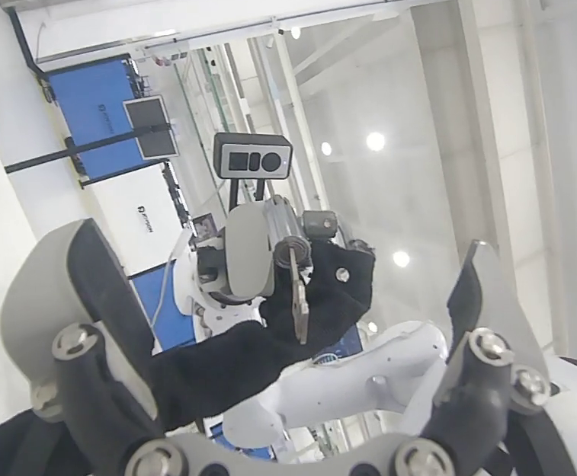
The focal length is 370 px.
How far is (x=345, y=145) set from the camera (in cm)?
586.6

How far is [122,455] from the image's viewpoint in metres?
0.064

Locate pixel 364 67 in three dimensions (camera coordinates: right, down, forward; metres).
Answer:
(1.108, -2.471, 5.140)

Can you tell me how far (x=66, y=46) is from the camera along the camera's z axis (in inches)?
148.69

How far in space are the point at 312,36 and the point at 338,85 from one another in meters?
0.840

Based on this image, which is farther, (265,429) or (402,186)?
(402,186)

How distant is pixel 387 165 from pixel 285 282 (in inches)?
220.28

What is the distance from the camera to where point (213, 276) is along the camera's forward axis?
0.264 m

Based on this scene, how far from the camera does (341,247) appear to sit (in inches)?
8.26

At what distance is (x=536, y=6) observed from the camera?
3.894m

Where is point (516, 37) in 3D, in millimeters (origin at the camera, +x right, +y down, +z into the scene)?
(2671, -2351, 4034)

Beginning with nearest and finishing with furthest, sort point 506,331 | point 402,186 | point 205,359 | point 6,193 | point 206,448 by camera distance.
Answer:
point 206,448 → point 506,331 → point 205,359 → point 6,193 → point 402,186

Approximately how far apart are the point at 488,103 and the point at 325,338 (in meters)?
4.786

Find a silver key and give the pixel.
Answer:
(296, 299)

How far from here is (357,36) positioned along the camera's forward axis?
16.553ft

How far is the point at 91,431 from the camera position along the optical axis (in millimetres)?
66

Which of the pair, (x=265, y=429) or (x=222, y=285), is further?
(x=265, y=429)

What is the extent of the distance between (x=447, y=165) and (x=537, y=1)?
2116 millimetres
